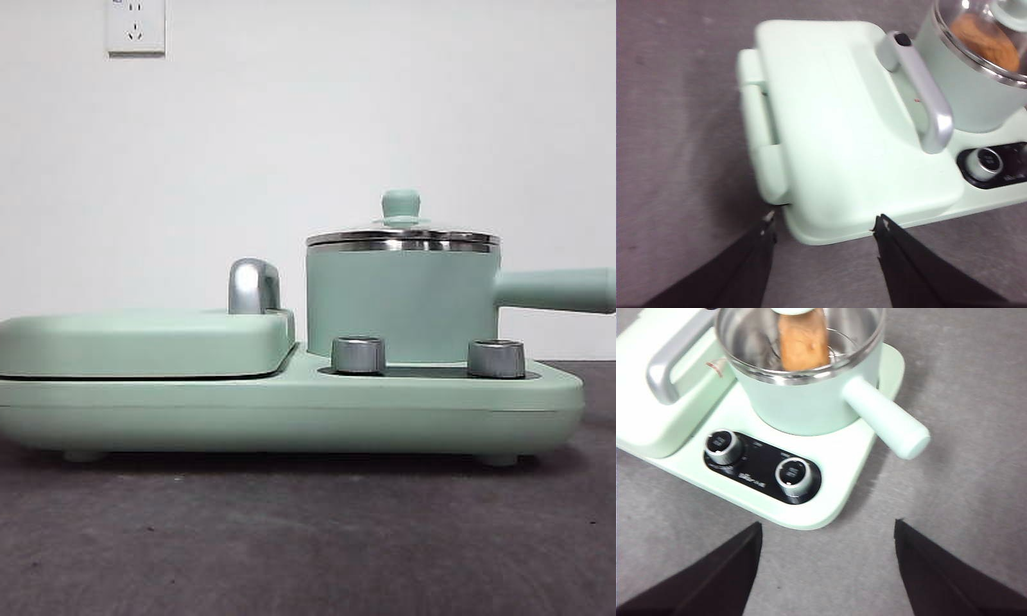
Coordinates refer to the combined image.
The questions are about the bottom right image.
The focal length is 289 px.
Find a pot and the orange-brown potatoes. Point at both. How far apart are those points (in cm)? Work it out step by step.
Pot: at (809, 392), depth: about 25.1 cm
Orange-brown potatoes: at (803, 341), depth: about 26.4 cm
Offset in the image plane: about 5.0 cm
Depth offset = 26.4 - 25.1 = 1.3 cm
Distance = sqrt(offset in the image plane^2 + depth offset^2) = sqrt(5.0^2 + 1.3^2) = 5.2 cm
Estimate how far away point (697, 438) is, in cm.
32.1
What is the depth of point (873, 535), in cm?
31.2
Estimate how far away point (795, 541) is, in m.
0.316
